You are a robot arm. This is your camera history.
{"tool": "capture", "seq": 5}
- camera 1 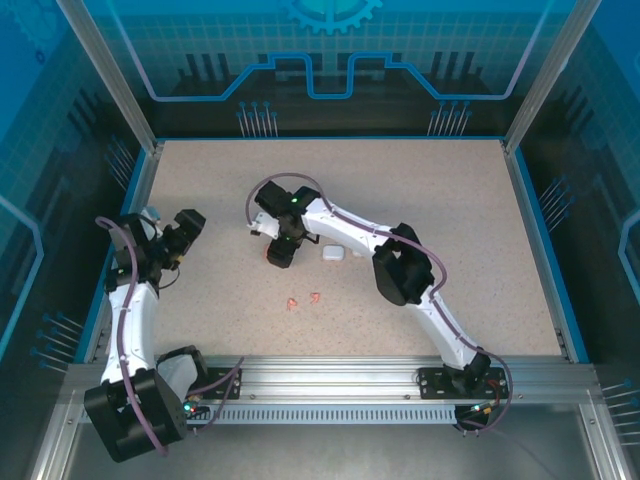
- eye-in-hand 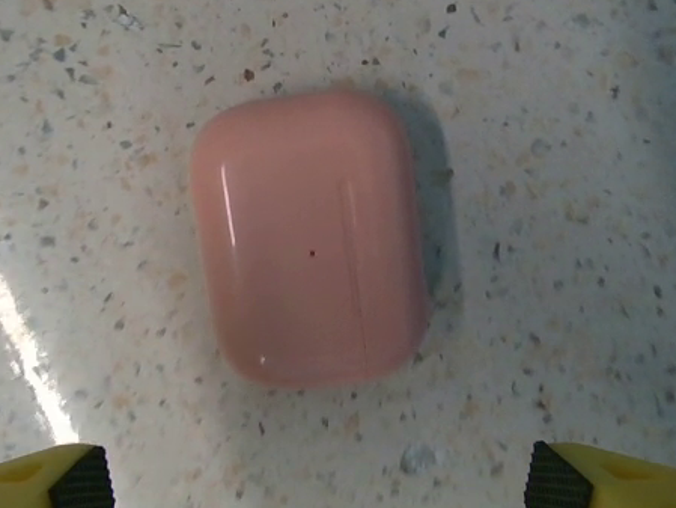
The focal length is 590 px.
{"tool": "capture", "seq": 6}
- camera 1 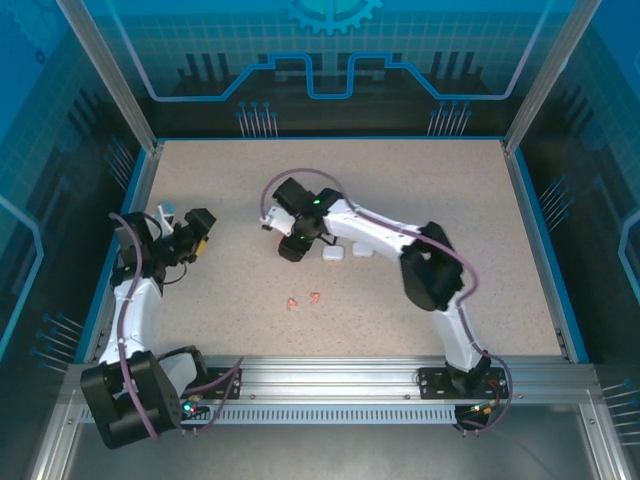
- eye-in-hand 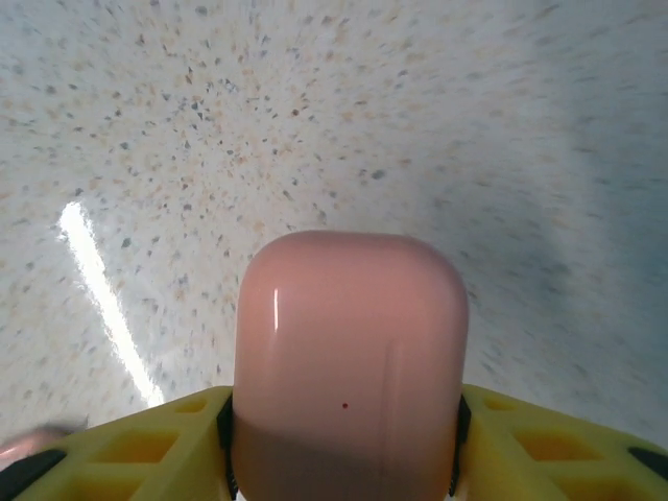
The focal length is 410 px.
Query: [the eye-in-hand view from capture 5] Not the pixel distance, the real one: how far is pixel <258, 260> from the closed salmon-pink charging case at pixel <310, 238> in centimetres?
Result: ~1.1 cm
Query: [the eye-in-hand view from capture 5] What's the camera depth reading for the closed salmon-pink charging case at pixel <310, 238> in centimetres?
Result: ~11.2 cm
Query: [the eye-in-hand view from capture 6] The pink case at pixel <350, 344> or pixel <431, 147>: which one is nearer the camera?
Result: The pink case at pixel <350, 344>
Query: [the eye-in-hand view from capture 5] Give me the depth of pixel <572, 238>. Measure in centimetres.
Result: ~13.7 cm
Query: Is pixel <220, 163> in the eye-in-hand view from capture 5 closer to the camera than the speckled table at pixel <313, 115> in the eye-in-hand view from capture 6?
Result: Yes
